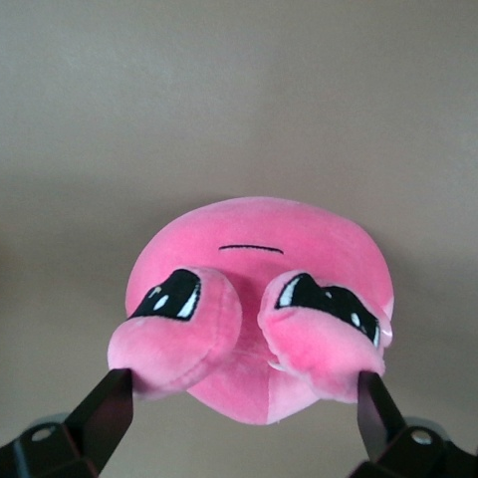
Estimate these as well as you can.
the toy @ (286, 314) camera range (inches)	5.6
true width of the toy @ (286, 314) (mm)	172
